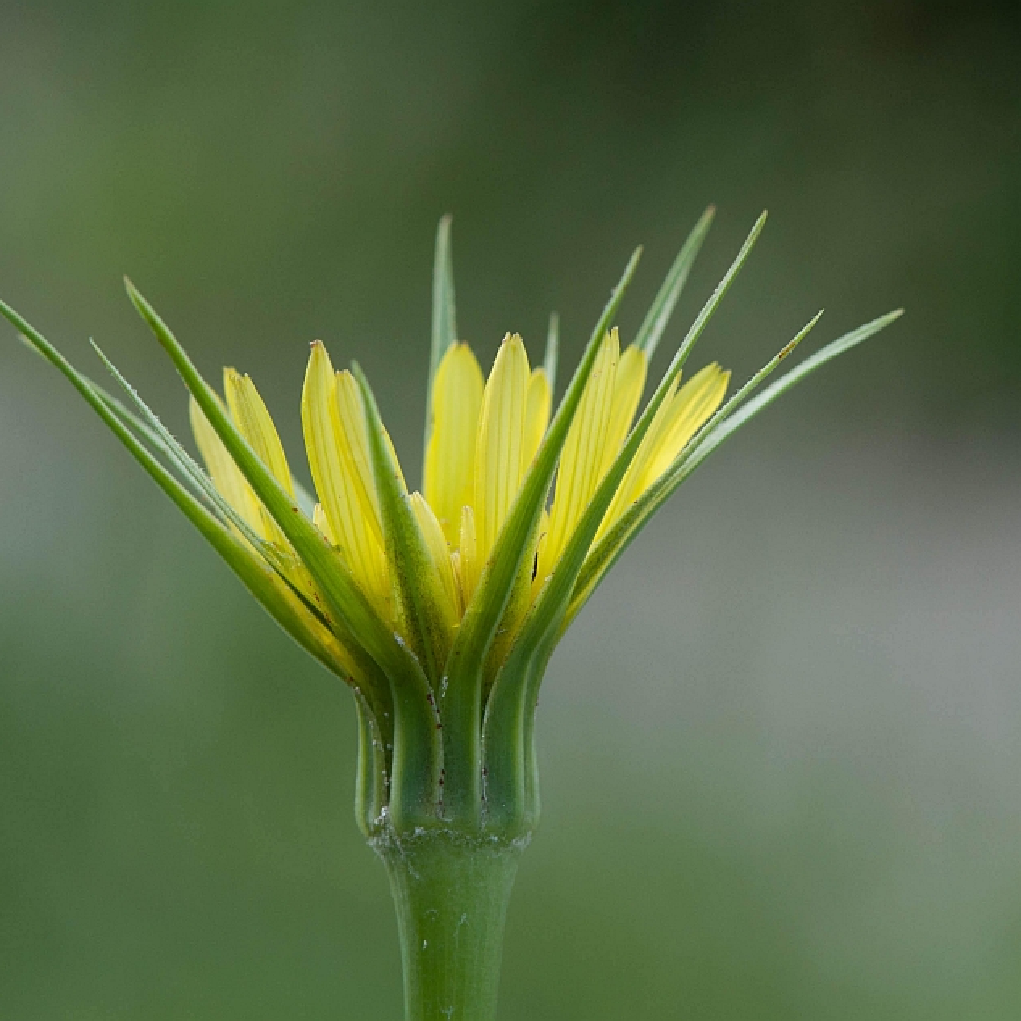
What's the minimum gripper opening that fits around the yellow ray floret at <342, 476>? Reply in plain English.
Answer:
I'd put it at 3 mm.
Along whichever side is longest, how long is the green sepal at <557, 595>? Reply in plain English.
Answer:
It's about 39 mm long.
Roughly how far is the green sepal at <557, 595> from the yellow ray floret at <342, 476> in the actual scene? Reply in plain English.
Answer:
Around 15 mm.
